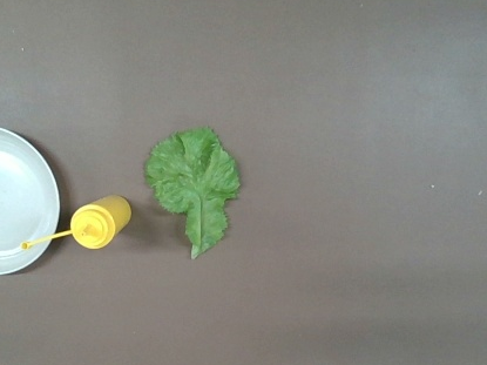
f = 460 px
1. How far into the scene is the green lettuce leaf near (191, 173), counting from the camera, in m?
0.595 meters or so.
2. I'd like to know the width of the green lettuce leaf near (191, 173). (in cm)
Probably around 10.7 centimeters.
